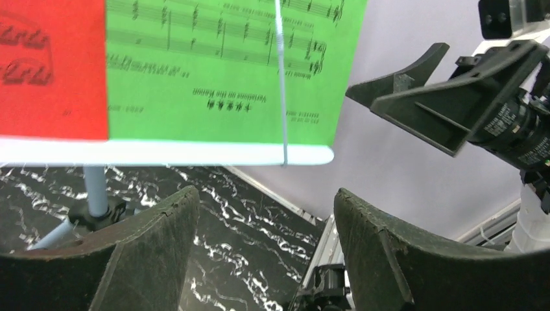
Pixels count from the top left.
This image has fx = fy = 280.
- required lateral move for the green sheet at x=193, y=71: left
- side shift to align with the stand at x=96, y=214 (millimeters): left by 196
- remaining stroke from fingertips to the green sheet (millimeters): 90
- forward end effector travel left to the stand at x=96, y=214 (millimeters): 72
